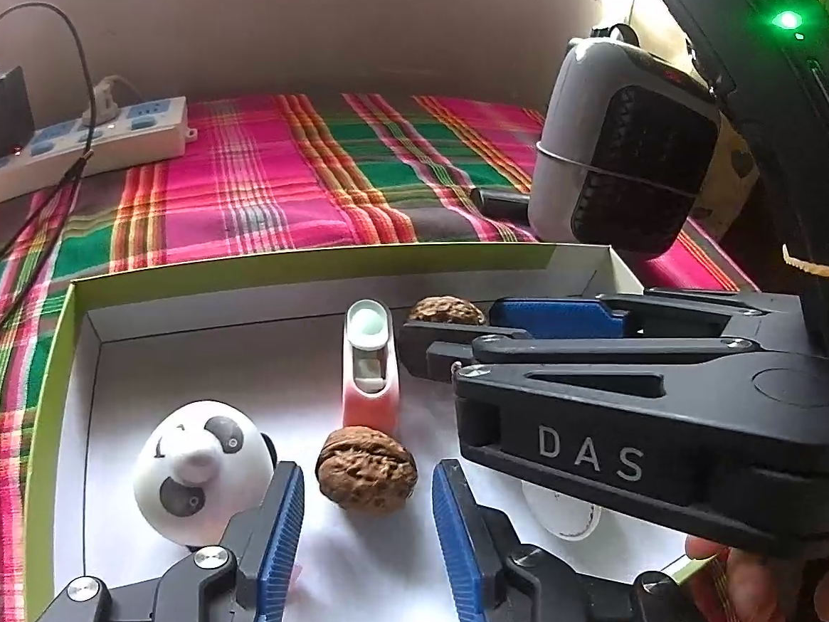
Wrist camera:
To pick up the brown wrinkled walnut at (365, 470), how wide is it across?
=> 2.8 cm
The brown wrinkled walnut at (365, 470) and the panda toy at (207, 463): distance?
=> 4.4 cm
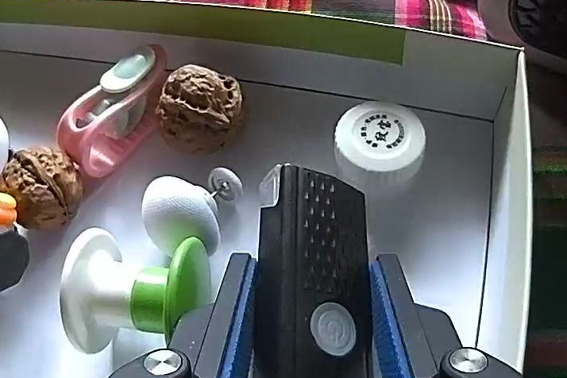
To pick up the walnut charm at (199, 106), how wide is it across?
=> 2.7 cm
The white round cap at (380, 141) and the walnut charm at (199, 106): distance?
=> 5.5 cm
